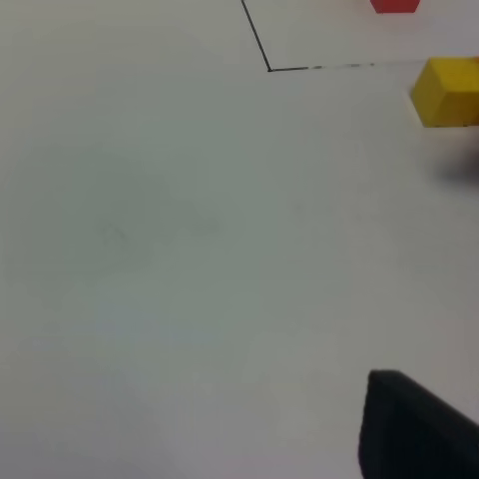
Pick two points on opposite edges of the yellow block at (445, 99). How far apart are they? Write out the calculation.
True size ≈ 5.3 cm
Edge pixels: (445, 58), (445, 126)
Size in pixels = 126 - 58 = 68 px
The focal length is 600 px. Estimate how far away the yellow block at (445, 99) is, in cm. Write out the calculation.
Depth = focal length × true size / size in pixels = 600 × 5.3 / 68 = 46.8 cm
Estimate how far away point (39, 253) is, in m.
0.398
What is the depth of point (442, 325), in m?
0.389
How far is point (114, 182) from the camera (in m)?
0.438
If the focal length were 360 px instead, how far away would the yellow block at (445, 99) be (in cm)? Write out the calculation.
Depth = focal length × true size / size in pixels = 360 × 5.3 / 68 = 28.1 cm
